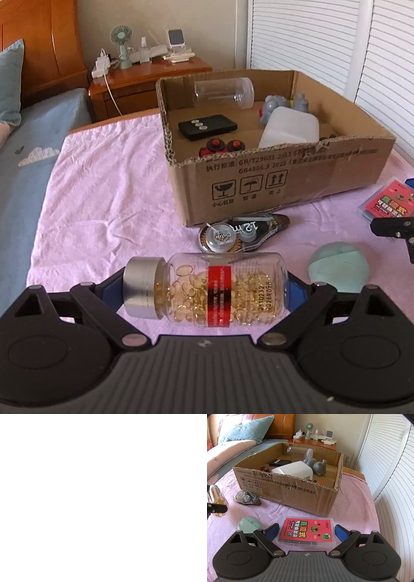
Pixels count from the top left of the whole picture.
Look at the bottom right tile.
How much farther off is the cardboard box located at (297, 494) than the red refill case located at (306, 531)?
a: 1.9 cm
b: 8.9 cm
c: 4.2 cm
=> c
Checking: how far is the surface at (242, 456) from my camera right now?
a: 57.2 cm
b: 39.6 cm
=> a
Find the depth of the surface at (246, 522).
a: 26.7 cm
b: 15.1 cm
=> b
Is the surface at (327, 453) more remote from the camera than the surface at (259, 448)?
a: No
b: Yes
=> a
What is the depth value of the surface at (290, 485)?
a: 22.8 cm
b: 11.4 cm
c: 16.2 cm
=> c
Roughly how far is the red refill case located at (306, 531) from the surface at (246, 522) in the actual scene?
a: 11.6 cm
b: 28.7 cm
c: 18.2 cm
=> a
How far is the surface at (300, 508) from where the picture was taken?
a: 10.1 cm
b: 38.1 cm
c: 74.0 cm
d: 19.6 cm
=> d
